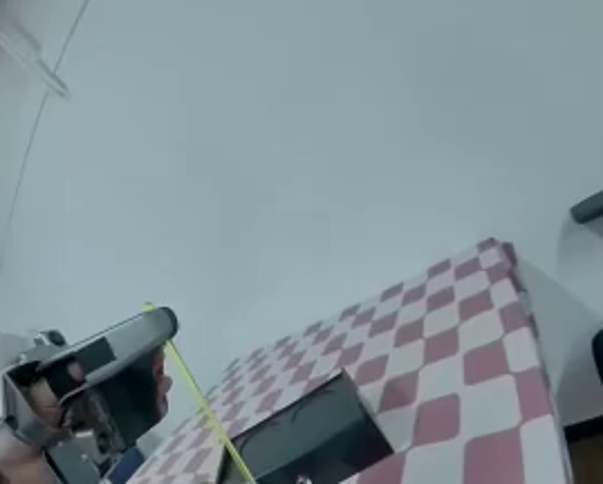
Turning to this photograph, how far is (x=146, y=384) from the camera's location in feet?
0.79

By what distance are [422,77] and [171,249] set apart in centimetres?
94.7

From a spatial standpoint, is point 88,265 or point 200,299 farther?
point 88,265

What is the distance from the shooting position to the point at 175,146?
1.05m

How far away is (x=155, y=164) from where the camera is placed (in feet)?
3.59

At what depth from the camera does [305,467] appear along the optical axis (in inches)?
15.02

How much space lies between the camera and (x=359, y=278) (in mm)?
987

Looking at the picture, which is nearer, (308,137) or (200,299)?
(308,137)

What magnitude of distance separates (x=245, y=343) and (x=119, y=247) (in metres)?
0.66

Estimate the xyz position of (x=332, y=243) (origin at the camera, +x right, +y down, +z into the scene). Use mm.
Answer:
(89, 2, 984)

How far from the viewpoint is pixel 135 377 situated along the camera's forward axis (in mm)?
238

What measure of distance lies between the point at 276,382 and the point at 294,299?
1.015 ft

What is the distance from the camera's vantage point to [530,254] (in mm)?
814

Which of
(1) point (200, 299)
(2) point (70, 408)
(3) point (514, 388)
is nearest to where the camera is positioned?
(2) point (70, 408)

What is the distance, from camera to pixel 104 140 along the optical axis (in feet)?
3.72

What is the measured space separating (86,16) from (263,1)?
679mm

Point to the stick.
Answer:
[225, 440]

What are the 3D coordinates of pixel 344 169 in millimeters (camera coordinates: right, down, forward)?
(112, -190, 913)
